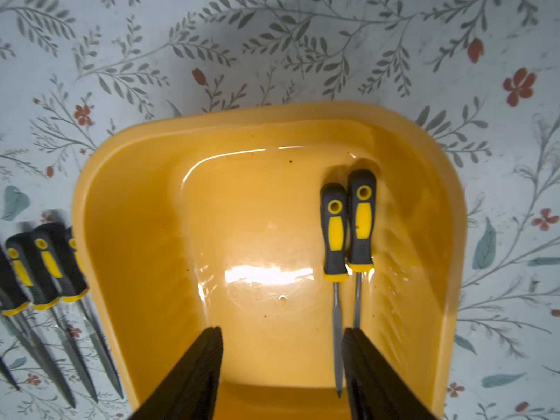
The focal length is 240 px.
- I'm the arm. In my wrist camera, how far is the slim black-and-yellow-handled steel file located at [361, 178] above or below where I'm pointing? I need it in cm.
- Up by 4.0 centimetres.
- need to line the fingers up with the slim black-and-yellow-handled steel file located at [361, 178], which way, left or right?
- Right.
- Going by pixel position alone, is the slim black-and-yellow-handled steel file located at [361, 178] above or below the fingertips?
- Above.
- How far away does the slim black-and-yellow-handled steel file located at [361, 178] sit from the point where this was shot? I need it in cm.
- 13.7 centimetres.
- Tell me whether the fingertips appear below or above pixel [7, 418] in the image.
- Above.
